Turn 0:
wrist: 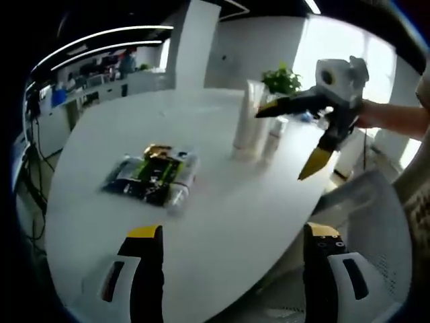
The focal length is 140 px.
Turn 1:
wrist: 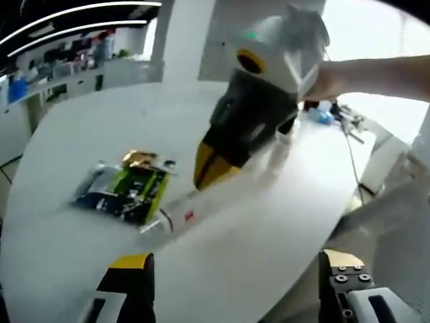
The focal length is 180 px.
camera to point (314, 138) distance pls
About 23.8 inches

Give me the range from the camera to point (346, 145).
About 25.2 inches

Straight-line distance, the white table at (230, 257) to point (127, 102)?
About 27.2 inches

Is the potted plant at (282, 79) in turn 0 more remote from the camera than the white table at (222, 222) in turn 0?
Yep

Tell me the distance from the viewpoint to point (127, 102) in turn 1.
About 25.3 inches

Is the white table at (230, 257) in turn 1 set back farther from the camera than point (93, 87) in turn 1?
Nope

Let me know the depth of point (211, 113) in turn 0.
About 23.3 inches

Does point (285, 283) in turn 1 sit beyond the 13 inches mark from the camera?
Nope

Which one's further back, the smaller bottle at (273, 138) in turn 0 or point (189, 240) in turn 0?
The smaller bottle at (273, 138) in turn 0

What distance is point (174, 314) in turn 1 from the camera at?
About 5.0 inches

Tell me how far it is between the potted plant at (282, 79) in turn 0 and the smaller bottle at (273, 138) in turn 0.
About 33.8 inches

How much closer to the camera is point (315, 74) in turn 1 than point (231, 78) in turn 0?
99.0 inches

